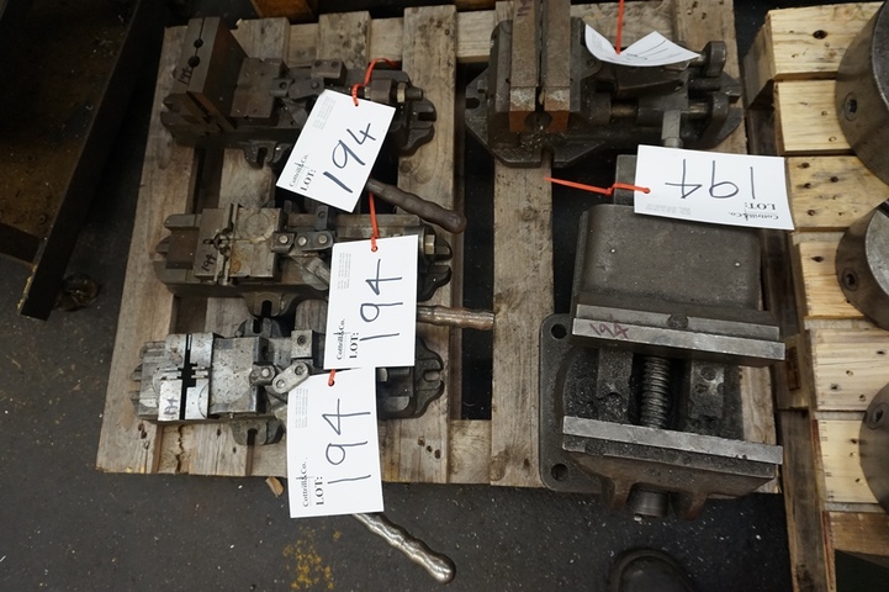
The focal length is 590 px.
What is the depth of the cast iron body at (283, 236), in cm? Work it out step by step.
Opposite edges: (153, 260), (452, 270)
Real size ≈ 32.5 cm
Apparent size = √((452 - 153)² + (270 - 260)²) = 299 px
Depth = focal length · real size / apparent size = 590 · 32.5 / 299 = 64.1 cm
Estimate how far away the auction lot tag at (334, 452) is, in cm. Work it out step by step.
Opposite edges: (326, 374), (336, 515)
Real size ≈ 13.0 cm
Apparent size = √((336 - 326)² + (515 - 374)²) = 141 px
Depth = focal length · real size / apparent size = 590 · 13.0 / 141 = 54.4 cm
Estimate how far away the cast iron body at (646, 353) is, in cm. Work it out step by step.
Opposite edges: (637, 193), (637, 514)
Real size ≈ 29.4 cm
Apparent size = 514 - 193 = 321 px
Depth = focal length · real size / apparent size = 590 · 29.4 / 321 = 54.0 cm
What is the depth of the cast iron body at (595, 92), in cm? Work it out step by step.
Opposite edges: (464, 98), (740, 84)
Real size ≈ 29.1 cm
Apparent size = √((740 - 464)² + (98 - 84)²) = 276 px
Depth = focal length · real size / apparent size = 590 · 29.1 / 276 = 62.2 cm
